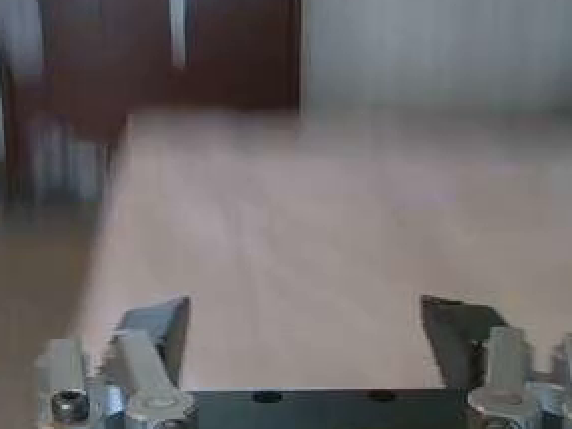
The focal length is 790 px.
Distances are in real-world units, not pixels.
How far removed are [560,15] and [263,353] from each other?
10.623 feet

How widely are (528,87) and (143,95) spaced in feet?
6.10

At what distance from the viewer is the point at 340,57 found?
11.781 ft

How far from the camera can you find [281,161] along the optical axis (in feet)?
5.07

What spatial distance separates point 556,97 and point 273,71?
1522 millimetres

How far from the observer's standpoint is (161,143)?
5.247 feet

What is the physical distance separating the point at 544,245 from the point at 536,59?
273.4 centimetres

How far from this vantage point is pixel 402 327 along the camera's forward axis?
3.130ft

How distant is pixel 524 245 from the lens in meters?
1.21

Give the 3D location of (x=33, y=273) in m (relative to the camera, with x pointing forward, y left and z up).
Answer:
(2.527, 0.807, -0.186)

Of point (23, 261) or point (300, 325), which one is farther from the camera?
point (23, 261)

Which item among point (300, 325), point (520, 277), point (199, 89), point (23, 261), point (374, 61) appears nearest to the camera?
point (300, 325)

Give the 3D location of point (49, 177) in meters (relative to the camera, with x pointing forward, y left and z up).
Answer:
(3.114, 0.940, 0.149)

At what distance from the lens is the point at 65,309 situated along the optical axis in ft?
7.58

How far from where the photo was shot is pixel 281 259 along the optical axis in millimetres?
1135

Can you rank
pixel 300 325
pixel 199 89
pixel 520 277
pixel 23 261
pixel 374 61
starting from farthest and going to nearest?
pixel 374 61, pixel 199 89, pixel 23 261, pixel 520 277, pixel 300 325

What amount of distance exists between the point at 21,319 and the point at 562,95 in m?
2.73

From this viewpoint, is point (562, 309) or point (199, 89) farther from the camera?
point (199, 89)

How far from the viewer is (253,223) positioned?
1.25m

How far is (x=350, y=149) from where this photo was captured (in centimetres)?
162.0

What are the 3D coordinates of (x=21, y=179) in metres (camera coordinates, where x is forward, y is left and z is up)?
(3.102, 1.048, 0.140)

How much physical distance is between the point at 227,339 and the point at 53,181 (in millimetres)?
2385
